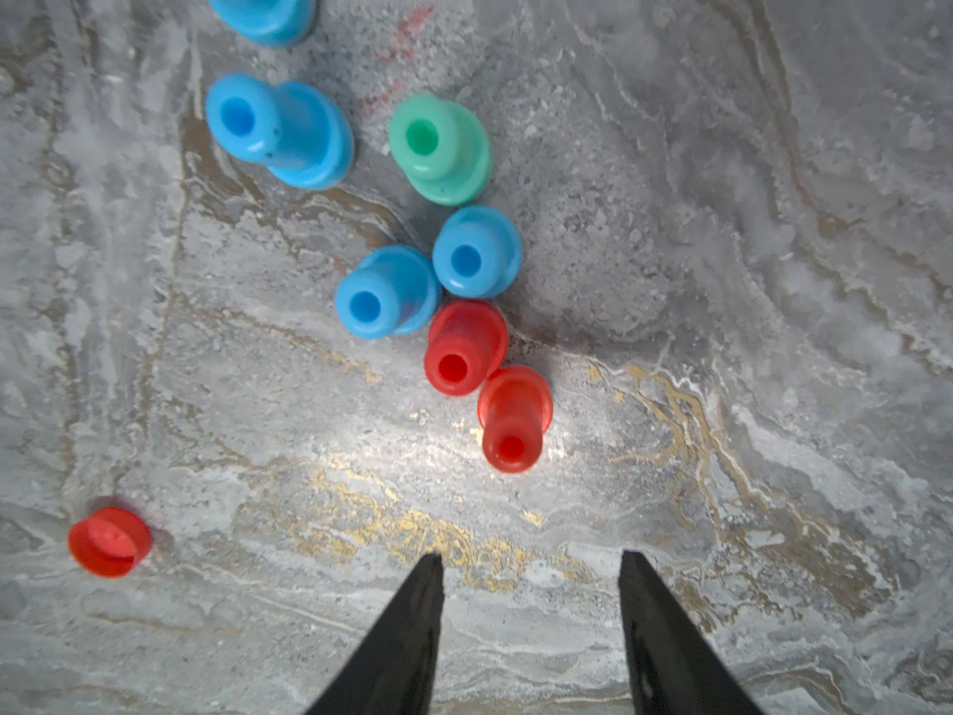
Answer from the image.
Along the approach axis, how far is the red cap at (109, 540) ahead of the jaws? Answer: ~5.0 centimetres
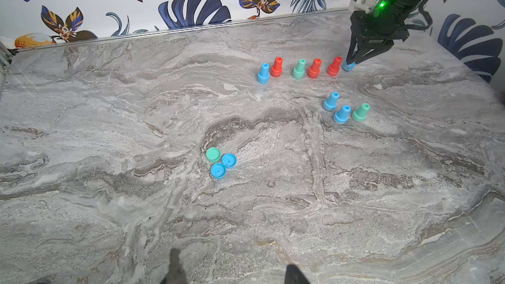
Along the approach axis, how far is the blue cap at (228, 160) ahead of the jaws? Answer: ~27.9 centimetres
